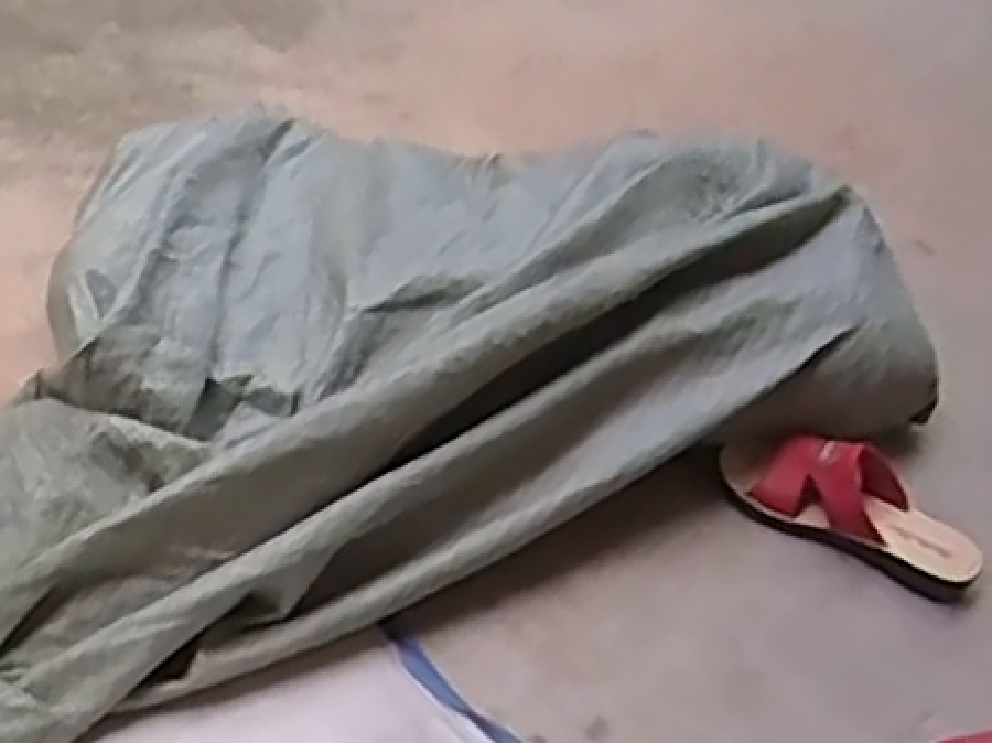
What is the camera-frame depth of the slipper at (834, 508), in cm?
115.9
